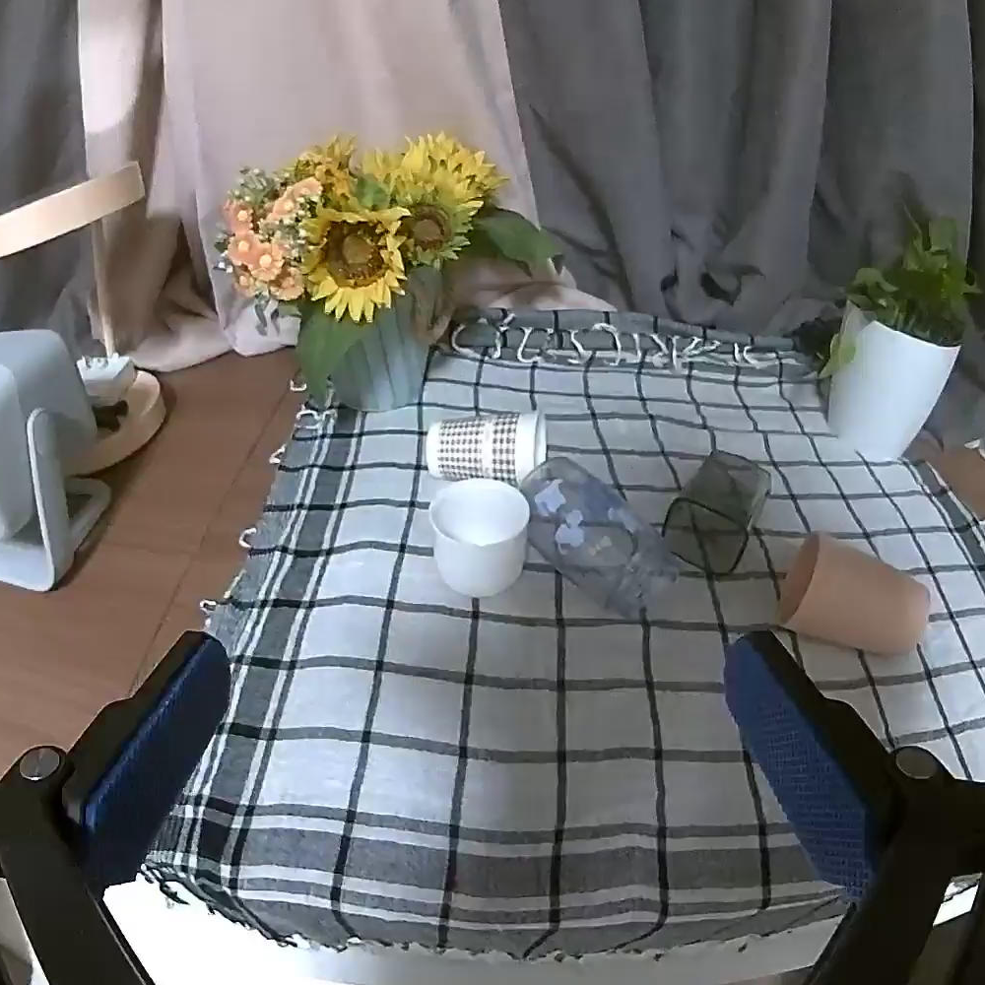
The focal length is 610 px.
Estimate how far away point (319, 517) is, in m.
0.494
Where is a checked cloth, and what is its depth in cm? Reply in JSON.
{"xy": [524, 770], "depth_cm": 32.2}
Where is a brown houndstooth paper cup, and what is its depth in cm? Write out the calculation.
Pixel: (492, 446)
Opposite edges: (425, 447), (546, 447)
Apparent size = 546 - 425 = 121 px
Physical size ≈ 10.2 cm
Distance = focal length * physical size / apparent size = 610 * 10.2 / 121 = 51.4 cm
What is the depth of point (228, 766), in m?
0.314
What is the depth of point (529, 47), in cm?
54.3
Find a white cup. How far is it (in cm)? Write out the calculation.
Pixel: (475, 517)
Opposite edges: (479, 479), (479, 597)
Apparent size = 597 - 479 = 118 px
Physical size ≈ 8.4 cm
Distance = focal length * physical size / apparent size = 610 * 8.4 / 118 = 43.4 cm
